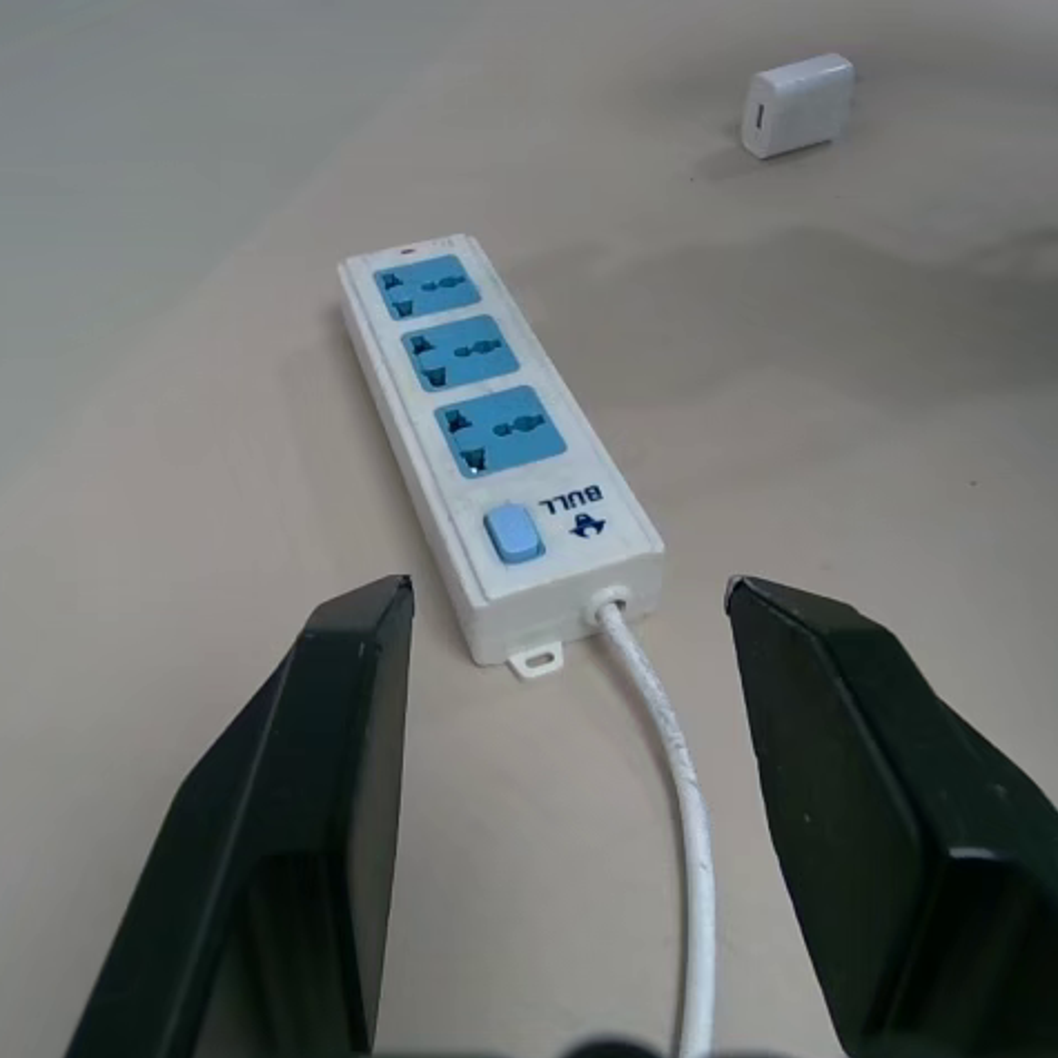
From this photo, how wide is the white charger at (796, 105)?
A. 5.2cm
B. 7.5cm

A

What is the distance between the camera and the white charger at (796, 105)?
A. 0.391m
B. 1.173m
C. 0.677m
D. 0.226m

A

